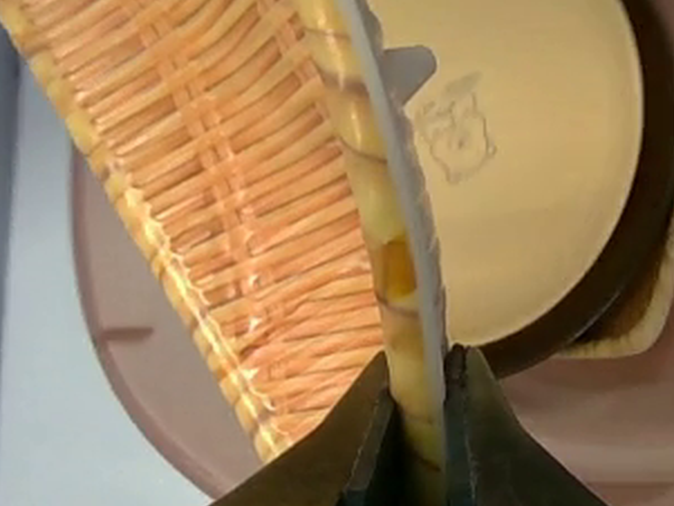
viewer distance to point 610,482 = 40 cm
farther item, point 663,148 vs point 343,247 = Point 663,148
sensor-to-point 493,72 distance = 40 cm
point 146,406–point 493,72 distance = 21 cm
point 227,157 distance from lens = 21 cm
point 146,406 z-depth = 39 cm
